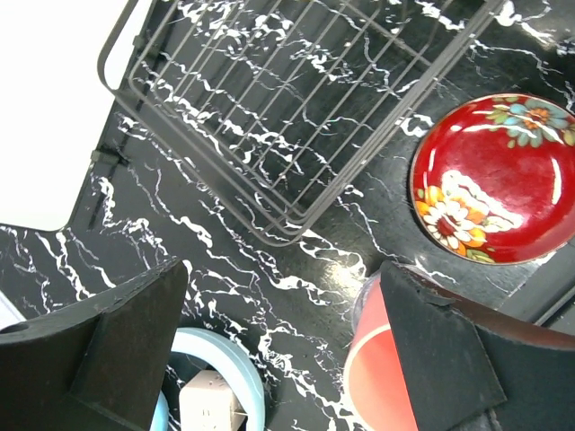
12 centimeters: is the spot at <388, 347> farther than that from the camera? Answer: yes
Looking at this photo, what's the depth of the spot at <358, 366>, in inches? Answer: 8.9 inches
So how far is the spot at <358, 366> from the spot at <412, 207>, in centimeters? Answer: 19.2 centimeters
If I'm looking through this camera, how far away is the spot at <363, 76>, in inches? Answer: 14.4 inches
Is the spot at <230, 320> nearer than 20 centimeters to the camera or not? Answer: no
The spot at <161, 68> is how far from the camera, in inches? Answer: 16.9 inches
